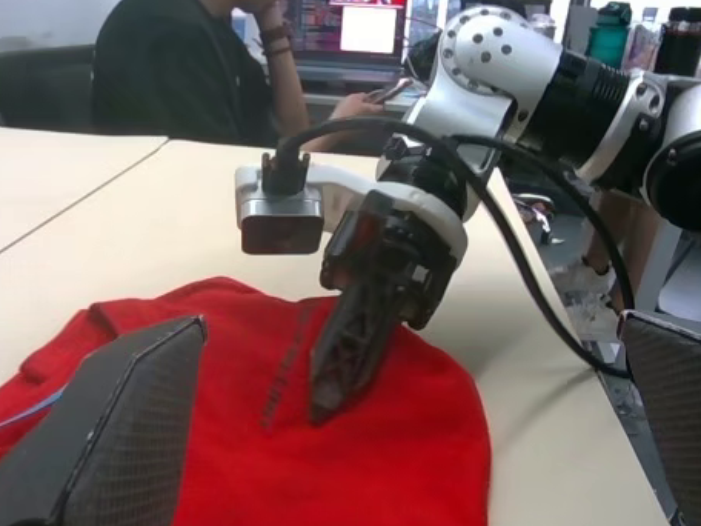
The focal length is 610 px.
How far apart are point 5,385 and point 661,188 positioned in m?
0.343

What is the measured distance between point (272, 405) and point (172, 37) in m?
0.789

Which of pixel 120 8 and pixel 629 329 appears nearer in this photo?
pixel 629 329

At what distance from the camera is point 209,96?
929 millimetres

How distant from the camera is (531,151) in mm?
348

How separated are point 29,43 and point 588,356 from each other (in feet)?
3.529

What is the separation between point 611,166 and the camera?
0.334 metres

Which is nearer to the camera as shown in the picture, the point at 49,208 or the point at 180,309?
the point at 180,309

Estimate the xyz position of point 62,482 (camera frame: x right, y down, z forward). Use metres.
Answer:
(-0.028, 0.021, 0.056)

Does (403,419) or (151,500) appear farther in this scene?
(403,419)

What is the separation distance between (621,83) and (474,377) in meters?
0.177

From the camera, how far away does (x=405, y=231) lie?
0.923 feet

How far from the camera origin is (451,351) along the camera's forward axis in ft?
1.107

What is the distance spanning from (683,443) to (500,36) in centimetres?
28.3

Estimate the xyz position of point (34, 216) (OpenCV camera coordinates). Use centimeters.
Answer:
(-26.4, -3.9, 49.4)

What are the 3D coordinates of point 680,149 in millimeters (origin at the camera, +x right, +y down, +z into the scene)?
(166, -57, 305)

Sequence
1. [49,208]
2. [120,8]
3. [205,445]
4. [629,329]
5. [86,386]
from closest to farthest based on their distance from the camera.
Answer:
[86,386]
[629,329]
[205,445]
[49,208]
[120,8]

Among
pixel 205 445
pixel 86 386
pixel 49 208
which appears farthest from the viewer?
pixel 49 208

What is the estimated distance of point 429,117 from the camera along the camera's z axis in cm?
32.5

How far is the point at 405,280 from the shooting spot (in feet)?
0.934

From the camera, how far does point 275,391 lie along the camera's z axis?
0.905ft

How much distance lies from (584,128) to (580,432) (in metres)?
0.161

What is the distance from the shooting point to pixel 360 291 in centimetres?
28.4
